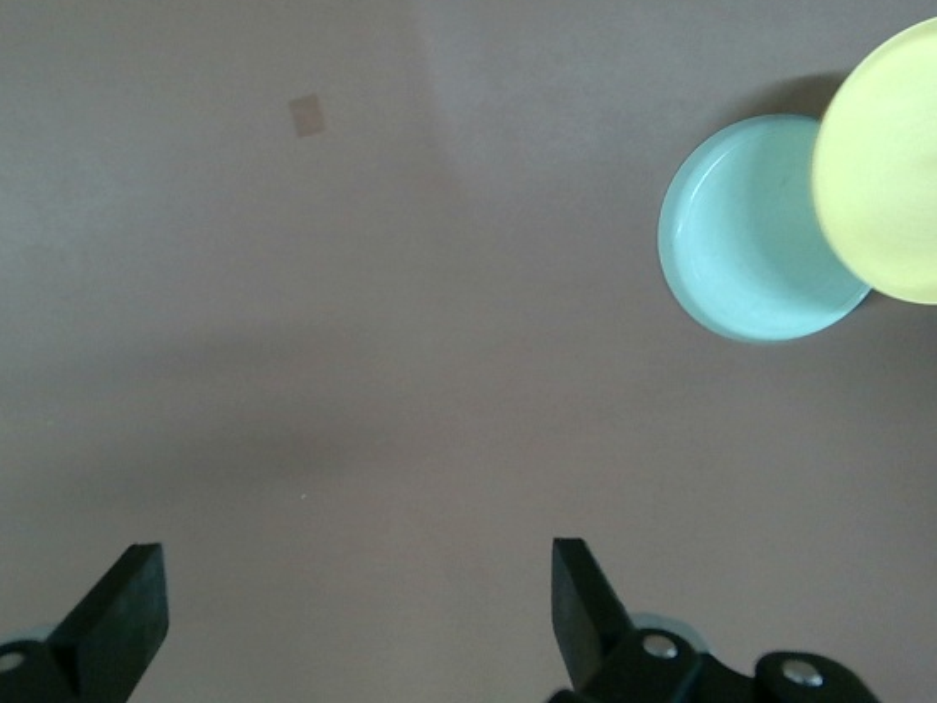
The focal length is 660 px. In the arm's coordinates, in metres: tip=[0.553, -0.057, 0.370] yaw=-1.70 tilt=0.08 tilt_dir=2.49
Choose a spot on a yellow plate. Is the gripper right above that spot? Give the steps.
Yellow plate: pixel (875, 154)
Spot straight below the gripper: (409, 307)
Error right in the picture: about 0.294 m
Error up in the picture: about 0.110 m
Picture right, in the arm's axes = (cos(yaw), sin(yaw)) = (cos(-1.70), sin(-1.70)) = (-0.129, -0.992)
Picture up, in the arm's axes = (-sin(yaw), cos(yaw)) = (0.992, -0.129)
Move = error right * picture right + error up * picture up = 0.294 * (-0.129, -0.992) + 0.110 * (0.992, -0.129) = (0.071, -0.306) m
New position = tip + move = (0.553, -0.057) + (0.071, -0.306) = (0.624, -0.363) m
Length of the move = sqrt(0.071^2 + (-0.306)^2) = 0.314 m
Lined up (within 0.02 m)? 0.314 >= 0.02, so no
